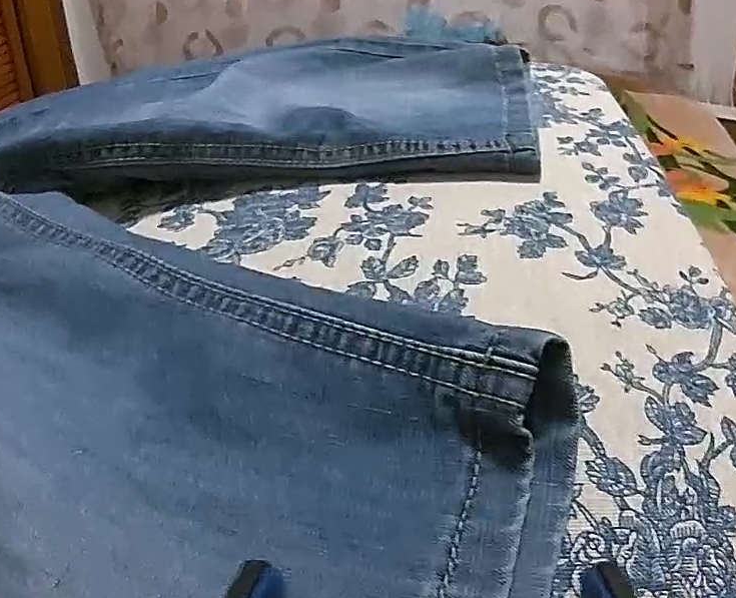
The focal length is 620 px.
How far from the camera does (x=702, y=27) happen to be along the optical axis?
1718 mm

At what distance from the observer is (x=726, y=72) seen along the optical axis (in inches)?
69.69

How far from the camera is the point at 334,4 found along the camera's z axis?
1.913m

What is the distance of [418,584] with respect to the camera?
11.3cm

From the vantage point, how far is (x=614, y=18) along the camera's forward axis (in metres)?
1.779

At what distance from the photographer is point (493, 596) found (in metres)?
0.108

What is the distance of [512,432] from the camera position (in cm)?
13.7

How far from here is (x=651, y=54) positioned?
71.07 inches
